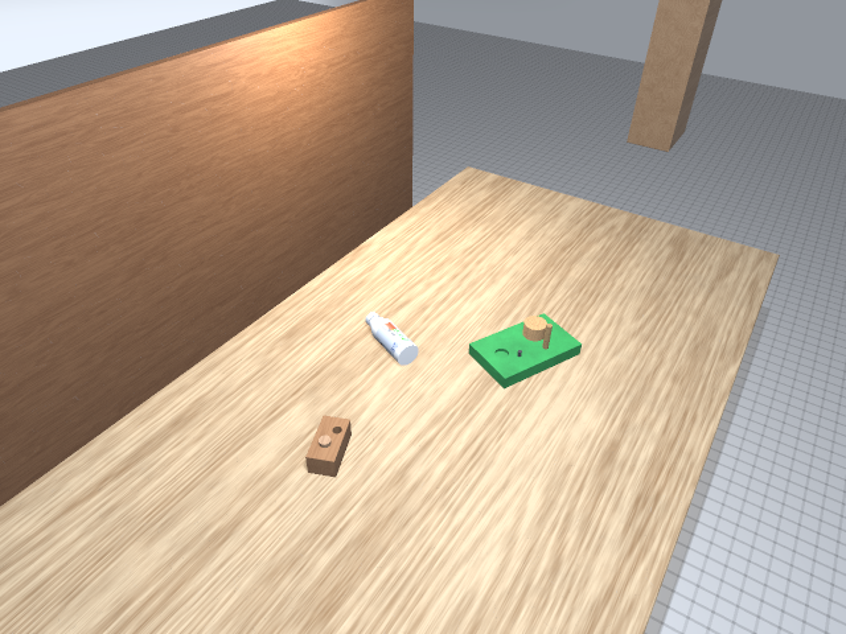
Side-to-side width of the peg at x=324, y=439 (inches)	0.8
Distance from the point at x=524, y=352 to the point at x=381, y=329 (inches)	11.6
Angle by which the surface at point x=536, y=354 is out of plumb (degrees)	89
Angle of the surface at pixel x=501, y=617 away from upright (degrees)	90
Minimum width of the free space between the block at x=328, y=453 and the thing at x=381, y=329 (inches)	7.5
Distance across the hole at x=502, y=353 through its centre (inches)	1.1
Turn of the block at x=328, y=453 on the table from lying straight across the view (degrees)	79
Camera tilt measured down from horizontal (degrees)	38
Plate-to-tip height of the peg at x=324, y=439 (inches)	0.3
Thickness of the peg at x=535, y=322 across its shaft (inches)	1.8
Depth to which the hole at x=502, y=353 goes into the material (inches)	0.3
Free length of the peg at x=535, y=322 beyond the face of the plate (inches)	1.2
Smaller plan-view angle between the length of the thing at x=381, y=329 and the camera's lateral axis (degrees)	55
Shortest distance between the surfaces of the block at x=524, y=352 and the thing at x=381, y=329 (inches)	4.2
